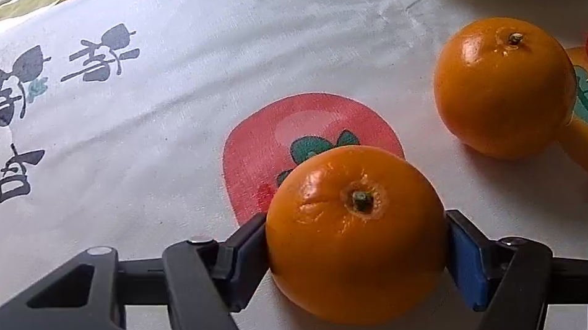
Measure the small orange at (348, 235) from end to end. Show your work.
True size ≈ 5.1 cm
Edge pixels: (266, 235), (446, 235)
Apparent size = 446 − 266 = 180 px
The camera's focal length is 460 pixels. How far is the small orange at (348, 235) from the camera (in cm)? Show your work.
Depth = focal length × true size / apparent size = 460 × 5.1 / 180 = 13.0 cm
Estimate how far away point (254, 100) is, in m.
0.221
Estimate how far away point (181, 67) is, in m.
0.238
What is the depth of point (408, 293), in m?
0.122
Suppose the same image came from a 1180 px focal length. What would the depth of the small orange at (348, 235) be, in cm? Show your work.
Depth = focal length × true size / apparent size = 1180 × 5.1 / 180 = 33.4 cm
